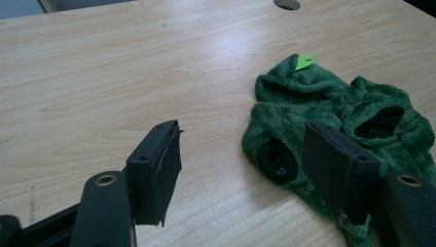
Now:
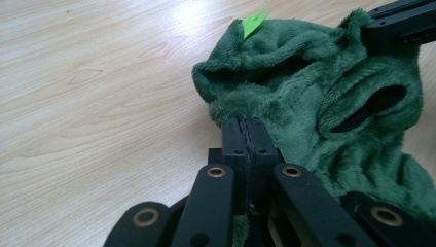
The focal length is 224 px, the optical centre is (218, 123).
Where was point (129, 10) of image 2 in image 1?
[210, 28]
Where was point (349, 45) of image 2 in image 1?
moved
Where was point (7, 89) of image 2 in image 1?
[119, 77]
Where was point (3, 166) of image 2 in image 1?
[115, 133]
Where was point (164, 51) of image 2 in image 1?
[238, 64]
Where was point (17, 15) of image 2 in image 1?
[128, 24]
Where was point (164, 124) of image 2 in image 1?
[237, 122]
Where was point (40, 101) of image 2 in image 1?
[142, 90]
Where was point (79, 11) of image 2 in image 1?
[172, 25]
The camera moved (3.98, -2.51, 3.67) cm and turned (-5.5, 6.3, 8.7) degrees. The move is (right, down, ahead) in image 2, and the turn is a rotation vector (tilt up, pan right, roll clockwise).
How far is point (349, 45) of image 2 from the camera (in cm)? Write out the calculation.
Match in image 1: it moved, so can't triangulate
Depth by eye ≈ 15.3 cm
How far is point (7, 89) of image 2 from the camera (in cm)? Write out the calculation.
Match in image 1: (119, 77)
Lens distortion: small
Corrected for the turn = (119, 77) rotated by (5.5, -6.3, -8.7) degrees = (77, 70)
Parallax in x = 77 - 7 = 70 px
Pixels from centre = 77 - 218 = -141 px
Depth = (focal length × move right - pixels from centre × move ahead) / parallax = (224 × 3.98 - (-141) × 3.67) / 70 = (891.52 - (-517.47)) / 70 = 1408.99 / 70 = 20.1 cm
